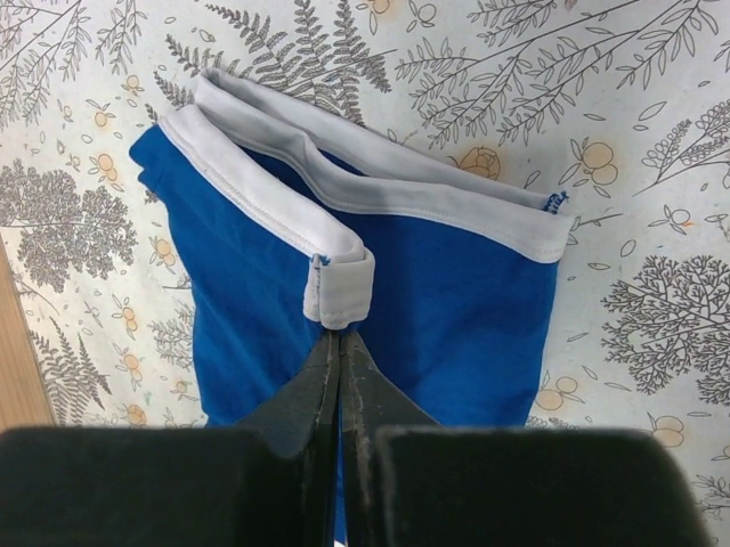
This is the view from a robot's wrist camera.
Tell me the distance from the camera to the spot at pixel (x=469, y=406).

230 millimetres.

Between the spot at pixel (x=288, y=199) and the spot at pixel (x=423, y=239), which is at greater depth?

Looks like the spot at pixel (x=423, y=239).

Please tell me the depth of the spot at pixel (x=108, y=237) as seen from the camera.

It's about 297 millimetres away.

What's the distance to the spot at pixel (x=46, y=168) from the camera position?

The camera is 300 millimetres from the spot at pixel (x=46, y=168).

